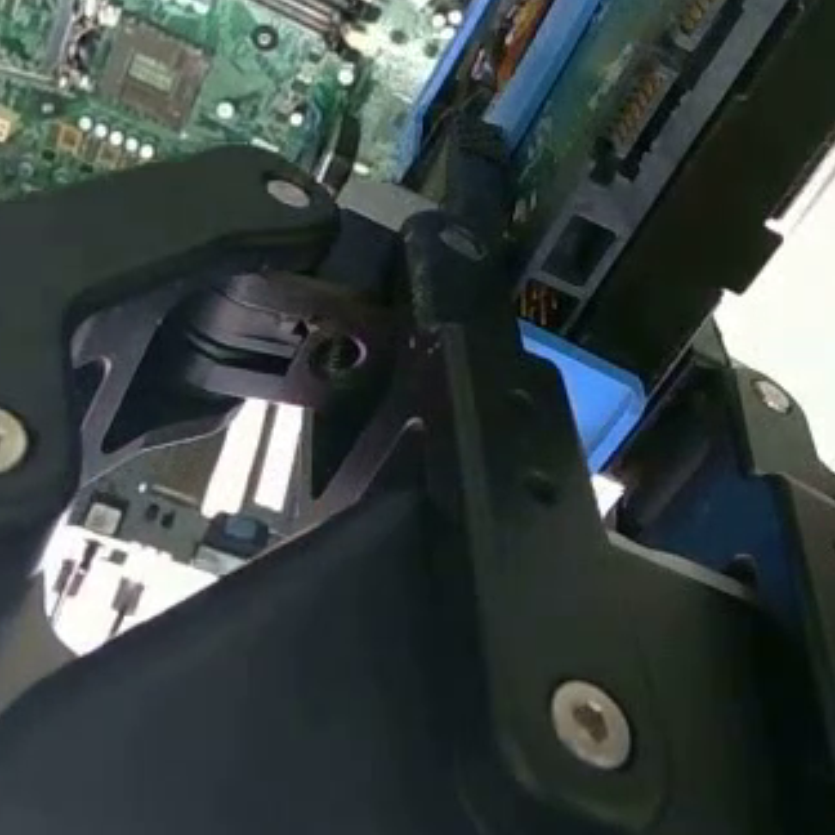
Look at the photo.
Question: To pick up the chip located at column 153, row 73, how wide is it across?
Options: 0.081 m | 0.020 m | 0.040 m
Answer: 0.040 m

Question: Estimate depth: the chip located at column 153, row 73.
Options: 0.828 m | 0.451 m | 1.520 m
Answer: 0.451 m

